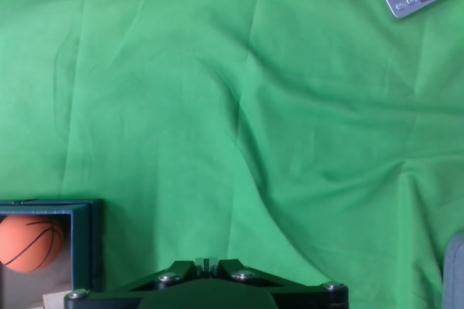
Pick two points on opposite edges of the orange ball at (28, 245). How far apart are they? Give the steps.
Physical size ≈ 4.9 cm
Edge pixels: (28, 216), (28, 272)
Size in pixels = 272 - 216 = 56 px
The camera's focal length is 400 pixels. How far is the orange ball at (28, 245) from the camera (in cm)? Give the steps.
Distance from the camera = focal length · physical size / size in pixels = 400 · 4.9 / 56 = 35.0 cm
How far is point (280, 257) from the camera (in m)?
0.423
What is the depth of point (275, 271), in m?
0.425
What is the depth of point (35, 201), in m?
0.414
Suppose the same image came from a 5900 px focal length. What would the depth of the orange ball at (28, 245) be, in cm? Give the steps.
Distance from the camera = focal length · physical size / size in pixels = 5900 · 4.9 / 56 = 516.3 cm
